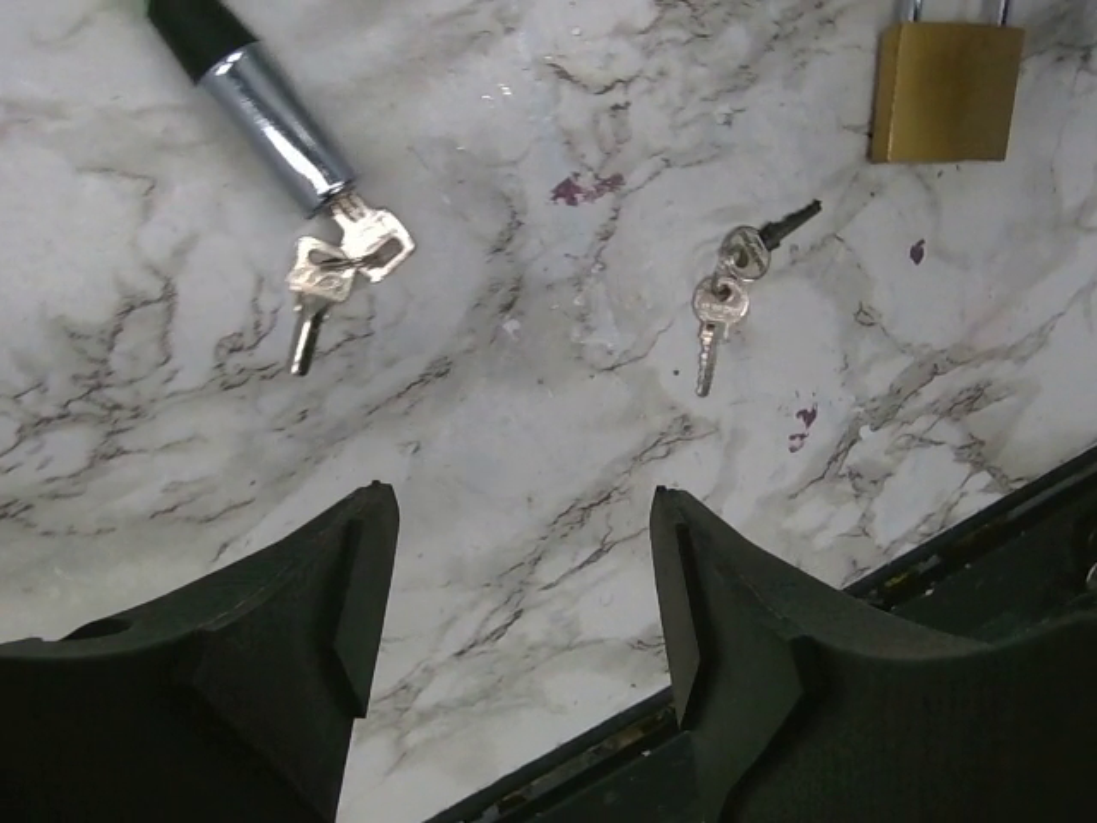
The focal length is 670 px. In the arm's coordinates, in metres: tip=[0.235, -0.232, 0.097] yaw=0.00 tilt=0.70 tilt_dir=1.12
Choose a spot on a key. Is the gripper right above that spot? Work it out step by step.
Key: pixel (722, 304)
Going straight down, the gripper lands at: (449, 417)
Gap right in the picture ~ 0.102 m
Gap up in the picture ~ 0.034 m
Picture right, in the arm's axes = (cos(yaw), sin(yaw)) = (cos(0.00), sin(0.00)) = (1.000, 0.000)
Picture up, in the arm's axes = (-sin(yaw), cos(yaw)) = (0.000, 1.000)
Move = gap right * picture right + gap up * picture up = 0.102 * (1.000, 0.000) + 0.034 * (0.000, 1.000) = (0.102, 0.034) m
Goal = tip + move = (0.235, -0.232) + (0.102, 0.034) = (0.337, -0.198) m
Distance to move = sqrt(0.102**2 + 0.034**2) = 0.108 m
Lined up (within 0.02 m)? 0.108 >= 0.02, so no
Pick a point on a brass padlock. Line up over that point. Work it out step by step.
Brass padlock: pixel (947, 81)
Going straight down, the gripper lands at: (449, 417)
Gap right in the picture ~ 0.175 m
Gap up in the picture ~ 0.111 m
Picture right, in the arm's axes = (cos(yaw), sin(yaw)) = (cos(0.00), sin(0.00)) = (1.000, 0.000)
Picture up, in the arm's axes = (-sin(yaw), cos(yaw)) = (0.000, 1.000)
Move = gap right * picture right + gap up * picture up = 0.175 * (1.000, 0.000) + 0.111 * (0.000, 1.000) = (0.175, 0.111) m
Goal = tip + move = (0.235, -0.232) + (0.175, 0.111) = (0.410, -0.121) m
Distance to move = sqrt(0.175**2 + 0.111**2) = 0.207 m
Lined up before moving (within 0.02 m)? 0.207 >= 0.02, so no
